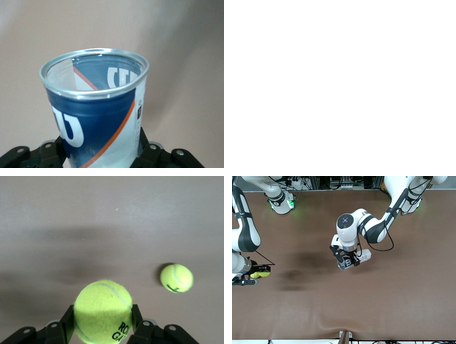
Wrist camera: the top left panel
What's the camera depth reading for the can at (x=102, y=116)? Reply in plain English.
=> Measured from the camera, the can at (x=102, y=116) is 82 mm away.
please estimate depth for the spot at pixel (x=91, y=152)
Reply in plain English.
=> The distance between the camera and the spot at pixel (x=91, y=152) comes out to 96 mm.
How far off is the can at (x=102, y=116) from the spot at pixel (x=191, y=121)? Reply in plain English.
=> A straight line from the spot at pixel (x=191, y=121) to the can at (x=102, y=116) would be 298 mm long.
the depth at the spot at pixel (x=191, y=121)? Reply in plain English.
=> In this image, the depth of the spot at pixel (x=191, y=121) is roughly 306 mm.
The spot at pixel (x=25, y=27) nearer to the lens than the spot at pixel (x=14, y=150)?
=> No
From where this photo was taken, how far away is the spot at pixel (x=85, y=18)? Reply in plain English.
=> From the viewpoint of this photo, the spot at pixel (x=85, y=18) is 311 mm away.
